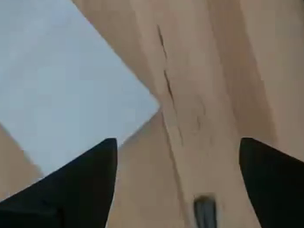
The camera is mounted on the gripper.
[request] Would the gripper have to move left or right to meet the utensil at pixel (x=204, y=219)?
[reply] right
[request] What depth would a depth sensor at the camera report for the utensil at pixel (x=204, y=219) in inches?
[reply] 9.5
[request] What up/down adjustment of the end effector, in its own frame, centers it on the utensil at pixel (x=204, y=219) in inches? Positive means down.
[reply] +4.9
